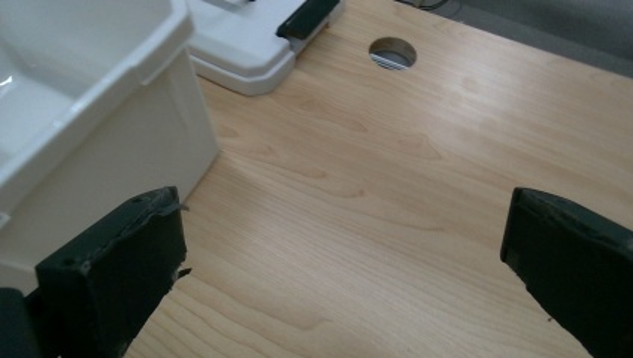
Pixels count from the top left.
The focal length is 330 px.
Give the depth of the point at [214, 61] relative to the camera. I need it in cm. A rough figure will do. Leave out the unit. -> 29
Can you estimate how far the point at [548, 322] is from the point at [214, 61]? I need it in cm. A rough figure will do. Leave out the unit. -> 32
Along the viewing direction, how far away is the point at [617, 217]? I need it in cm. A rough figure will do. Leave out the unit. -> 25
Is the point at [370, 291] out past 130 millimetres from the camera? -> yes
